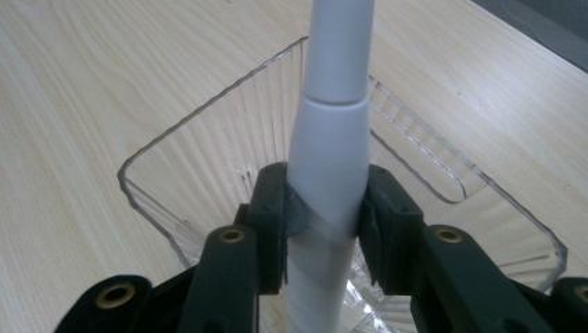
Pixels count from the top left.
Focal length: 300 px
Measured from the camera, the farther of the spot at pixel column 545, row 271 and the spot at pixel column 244, row 86 is the spot at pixel column 545, row 271.
From the lens, the spot at pixel column 225, row 68 is about 26 centimetres away.
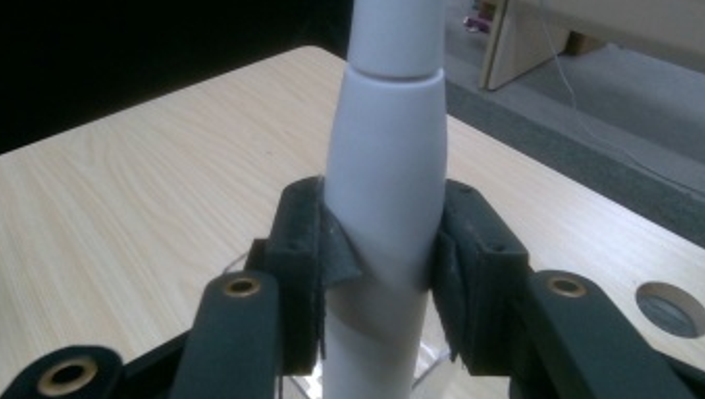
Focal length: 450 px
Measured from the camera, the farther of the white electric toothbrush at column 389, row 192 and the spot at pixel column 689, row 36 is the spot at pixel column 689, row 36.
From the lens, the spot at pixel column 96, row 227 is about 40 centimetres away.
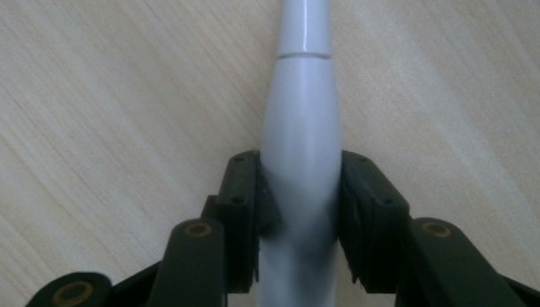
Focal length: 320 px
Measured from the camera, the farther of the electric toothbrush at column 299, row 133 and the spot at pixel column 204, row 32 is the spot at pixel column 204, row 32.
From the lens, the spot at pixel column 299, row 169 is about 8 centimetres away.
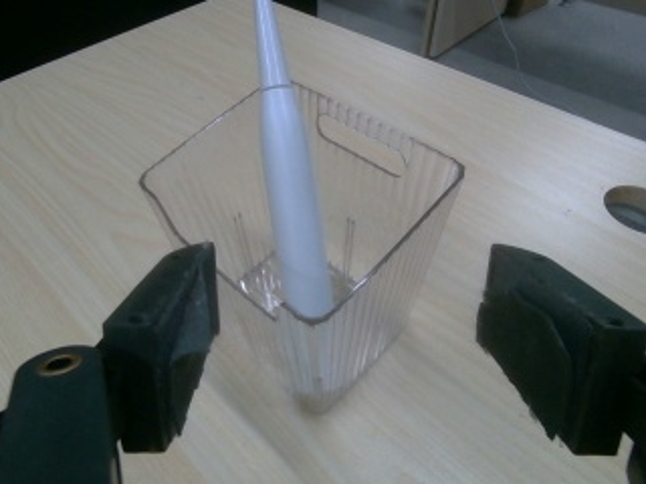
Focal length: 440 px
Measured from the camera, the farther of the white tapered electric toothbrush at column 291, row 192 and the spot at pixel column 174, row 271 is the white tapered electric toothbrush at column 291, row 192.
From the lens, the spot at pixel column 642, row 168 is about 35 centimetres away.
